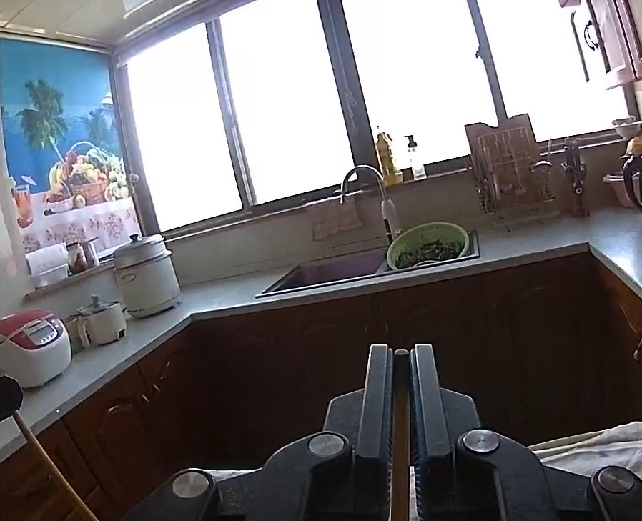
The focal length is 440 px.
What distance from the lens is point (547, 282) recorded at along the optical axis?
1.20 metres

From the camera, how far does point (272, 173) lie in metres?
2.23

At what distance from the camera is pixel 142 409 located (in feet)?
4.27

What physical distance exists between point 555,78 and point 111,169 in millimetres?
2342

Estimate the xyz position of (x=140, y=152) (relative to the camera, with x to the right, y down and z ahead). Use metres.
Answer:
(-1.096, -0.621, 2.425)

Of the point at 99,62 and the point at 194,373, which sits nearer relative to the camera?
the point at 194,373

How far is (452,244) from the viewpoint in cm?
156.8

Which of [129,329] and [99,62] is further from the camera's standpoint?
[99,62]

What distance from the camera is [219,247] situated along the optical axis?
222.6 cm

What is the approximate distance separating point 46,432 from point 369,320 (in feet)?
3.46

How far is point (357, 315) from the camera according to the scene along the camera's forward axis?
4.697ft

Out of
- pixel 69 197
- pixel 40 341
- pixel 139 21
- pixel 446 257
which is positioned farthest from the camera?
pixel 139 21

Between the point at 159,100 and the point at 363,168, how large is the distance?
1357mm

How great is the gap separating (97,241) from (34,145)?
603 mm

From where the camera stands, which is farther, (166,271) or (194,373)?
(166,271)

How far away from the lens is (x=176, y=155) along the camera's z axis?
7.796ft

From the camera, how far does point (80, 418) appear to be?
1.06 metres

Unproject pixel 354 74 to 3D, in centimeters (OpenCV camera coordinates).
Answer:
(13.8, -88.4, 197.0)

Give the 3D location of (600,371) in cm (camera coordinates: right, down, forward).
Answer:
(89.1, 37.9, 119.3)

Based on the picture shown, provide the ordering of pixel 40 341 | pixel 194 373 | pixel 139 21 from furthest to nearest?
pixel 139 21 → pixel 194 373 → pixel 40 341

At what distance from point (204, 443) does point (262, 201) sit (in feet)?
4.11

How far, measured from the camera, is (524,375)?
1.30 metres

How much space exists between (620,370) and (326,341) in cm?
94.1
